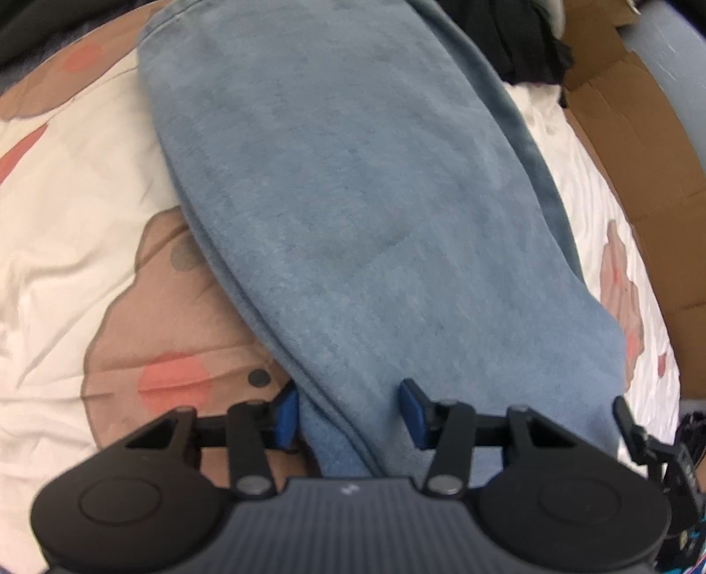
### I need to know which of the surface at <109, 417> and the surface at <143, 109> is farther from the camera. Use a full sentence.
Checking the surface at <109, 417> against the surface at <143, 109>, the farther from the camera turns out to be the surface at <143, 109>.

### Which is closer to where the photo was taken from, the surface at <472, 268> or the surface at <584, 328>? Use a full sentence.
Weighing the surface at <472, 268> against the surface at <584, 328> for camera distance, the nearer is the surface at <472, 268>.

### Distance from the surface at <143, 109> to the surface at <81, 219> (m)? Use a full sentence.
From the surface at <81, 219> to the surface at <143, 109> it is 0.085 m.

